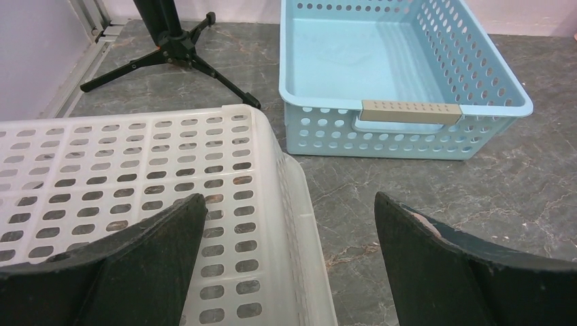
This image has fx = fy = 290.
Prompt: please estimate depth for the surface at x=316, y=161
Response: 297 mm.

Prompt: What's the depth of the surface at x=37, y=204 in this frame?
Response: 146 mm.

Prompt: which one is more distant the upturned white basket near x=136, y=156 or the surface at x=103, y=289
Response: The upturned white basket near x=136, y=156.

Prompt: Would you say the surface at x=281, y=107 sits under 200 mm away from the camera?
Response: Nope.

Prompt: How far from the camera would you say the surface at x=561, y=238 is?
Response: 259 mm.

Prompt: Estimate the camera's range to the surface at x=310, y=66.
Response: 384 mm.

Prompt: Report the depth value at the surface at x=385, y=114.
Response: 229 mm.

